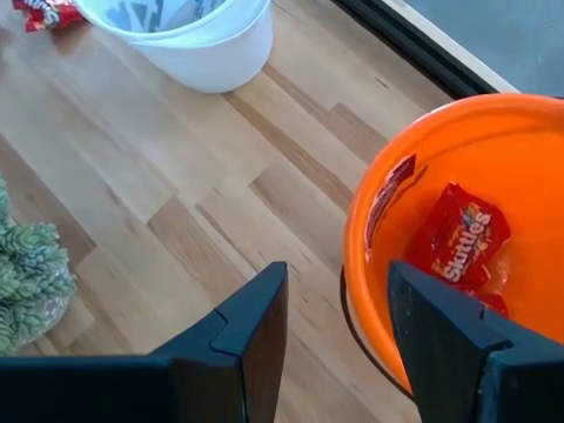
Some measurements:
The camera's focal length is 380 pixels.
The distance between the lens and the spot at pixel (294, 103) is 14 inches.
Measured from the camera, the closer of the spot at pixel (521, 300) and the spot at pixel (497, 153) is the spot at pixel (497, 153).
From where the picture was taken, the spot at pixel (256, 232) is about 13 inches away.
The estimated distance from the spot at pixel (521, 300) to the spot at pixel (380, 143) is 7 inches.
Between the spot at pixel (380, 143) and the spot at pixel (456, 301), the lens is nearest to the spot at pixel (456, 301).
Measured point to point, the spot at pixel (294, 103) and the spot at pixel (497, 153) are 7 inches apart.
